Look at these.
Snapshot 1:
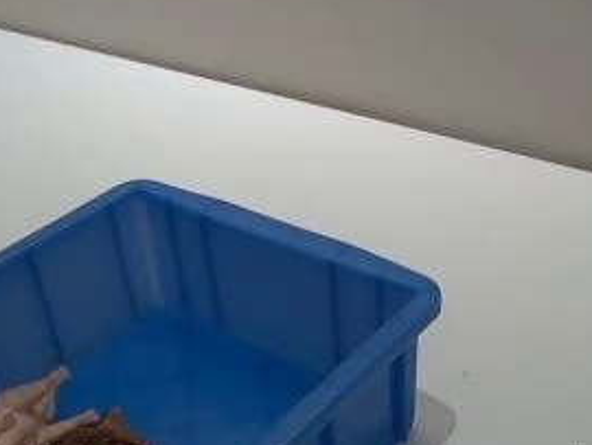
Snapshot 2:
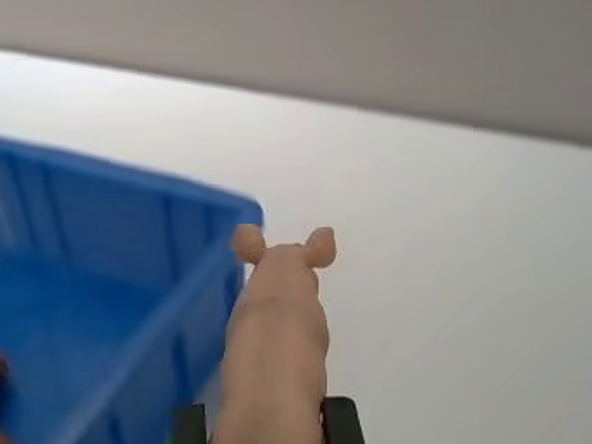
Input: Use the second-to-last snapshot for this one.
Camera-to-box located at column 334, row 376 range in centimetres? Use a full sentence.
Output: From the look of it, the box located at column 334, row 376 is 30.4 centimetres from the camera.
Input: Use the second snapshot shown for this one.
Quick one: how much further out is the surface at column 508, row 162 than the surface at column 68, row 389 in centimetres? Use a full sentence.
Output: The offset in depth of the surface at column 508, row 162 relative to the surface at column 68, row 389 is 17.8 centimetres.
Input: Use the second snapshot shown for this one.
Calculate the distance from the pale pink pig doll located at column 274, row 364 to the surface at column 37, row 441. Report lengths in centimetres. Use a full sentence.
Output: The Euclidean distance from the pale pink pig doll located at column 274, row 364 to the surface at column 37, row 441 measures 17.2 centimetres.
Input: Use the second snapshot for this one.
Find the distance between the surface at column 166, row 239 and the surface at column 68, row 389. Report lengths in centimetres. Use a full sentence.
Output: In the real scene, the surface at column 166, row 239 and the surface at column 68, row 389 are separated by 8.8 centimetres, point to point.
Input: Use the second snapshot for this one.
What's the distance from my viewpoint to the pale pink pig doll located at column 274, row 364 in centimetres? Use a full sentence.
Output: The distance from the camera to the pale pink pig doll located at column 274, row 364 is 16.7 centimetres.
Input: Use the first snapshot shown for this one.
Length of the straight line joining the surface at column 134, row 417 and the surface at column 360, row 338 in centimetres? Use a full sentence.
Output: A string stretched from the surface at column 134, row 417 to the surface at column 360, row 338 would measure 10.8 centimetres.
